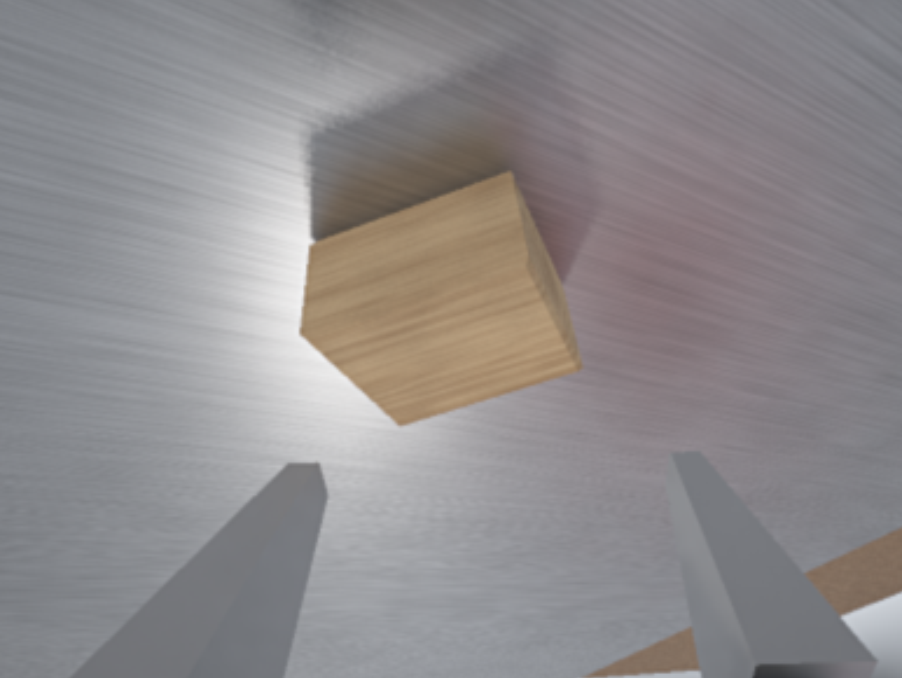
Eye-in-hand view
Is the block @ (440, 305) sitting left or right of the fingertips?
left
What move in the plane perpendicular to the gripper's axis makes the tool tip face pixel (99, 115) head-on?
left: 8.2 cm, up: 6.7 cm
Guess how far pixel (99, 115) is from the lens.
approx. 12.9 cm
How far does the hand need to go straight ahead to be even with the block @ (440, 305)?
approx. 2.5 cm
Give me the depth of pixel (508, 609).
approx. 45.7 cm
